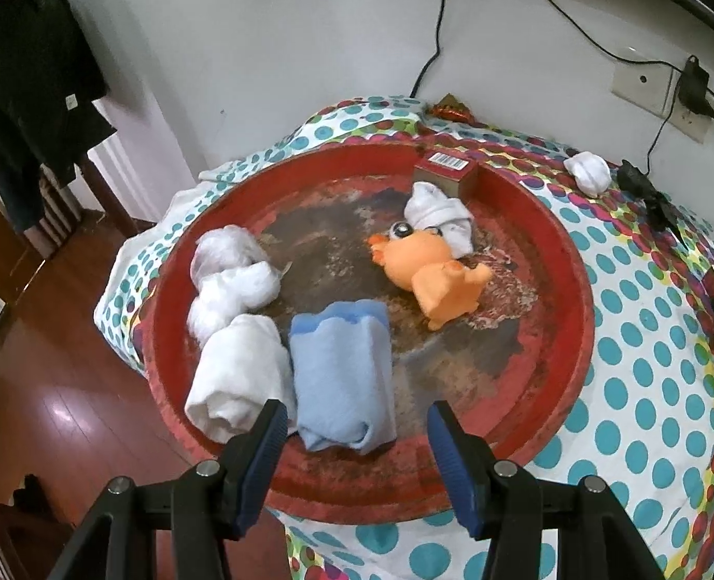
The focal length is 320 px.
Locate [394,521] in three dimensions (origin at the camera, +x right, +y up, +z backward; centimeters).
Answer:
(1.7, -9.9, -11.0)

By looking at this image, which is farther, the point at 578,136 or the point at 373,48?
the point at 373,48

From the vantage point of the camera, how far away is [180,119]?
2.206 ft

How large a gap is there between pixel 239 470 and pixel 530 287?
23.0cm

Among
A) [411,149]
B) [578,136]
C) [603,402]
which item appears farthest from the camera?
[578,136]

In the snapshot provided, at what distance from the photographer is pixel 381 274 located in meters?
0.243

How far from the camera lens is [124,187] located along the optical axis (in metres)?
1.129

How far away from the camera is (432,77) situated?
15.43 inches

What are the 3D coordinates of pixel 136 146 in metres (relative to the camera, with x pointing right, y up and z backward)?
(-0.770, 0.529, -0.844)

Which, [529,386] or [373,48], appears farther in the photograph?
[373,48]

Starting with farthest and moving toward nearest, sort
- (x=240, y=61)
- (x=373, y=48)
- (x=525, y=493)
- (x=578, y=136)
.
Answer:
(x=240, y=61)
(x=373, y=48)
(x=578, y=136)
(x=525, y=493)

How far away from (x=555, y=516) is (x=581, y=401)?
146 millimetres

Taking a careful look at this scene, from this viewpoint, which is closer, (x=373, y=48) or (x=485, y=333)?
(x=485, y=333)

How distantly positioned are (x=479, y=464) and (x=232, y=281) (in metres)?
0.186

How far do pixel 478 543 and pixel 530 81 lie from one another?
506mm

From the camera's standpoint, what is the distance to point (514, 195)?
0.245 meters

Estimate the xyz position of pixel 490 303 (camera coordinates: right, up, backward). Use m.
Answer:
(0.097, -0.008, -0.217)

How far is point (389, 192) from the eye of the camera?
30.7cm

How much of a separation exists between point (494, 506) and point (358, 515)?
0.255 feet

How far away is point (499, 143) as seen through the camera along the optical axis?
0.365 m

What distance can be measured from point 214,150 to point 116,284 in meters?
0.445

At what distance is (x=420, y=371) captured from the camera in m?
0.192

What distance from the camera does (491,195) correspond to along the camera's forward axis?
0.879 feet
